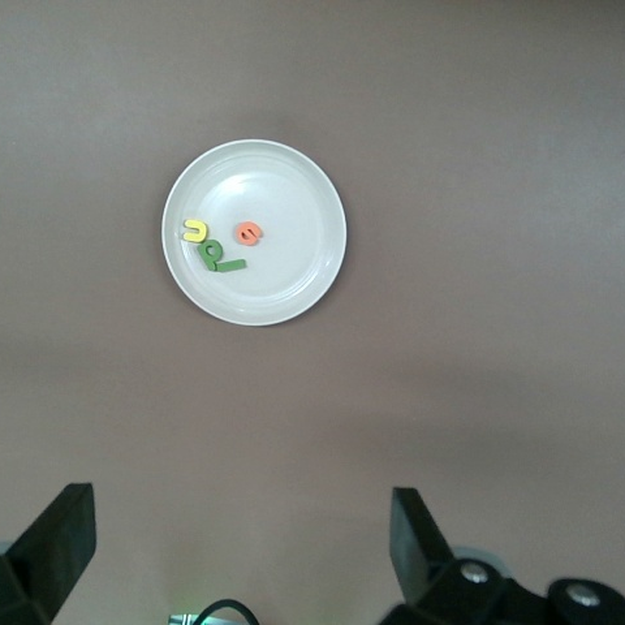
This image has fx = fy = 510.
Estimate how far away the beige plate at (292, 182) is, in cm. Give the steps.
Physical size ≈ 20.0 cm
Opposite edges: (254, 139), (254, 326)
Apparent size = 326 - 139 = 187 px
Distance from the camera = focal length · physical size / apparent size = 510 · 20.0 / 187 = 54.5 cm
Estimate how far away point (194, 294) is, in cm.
56.3
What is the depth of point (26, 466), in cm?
62.9
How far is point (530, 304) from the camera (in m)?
0.58
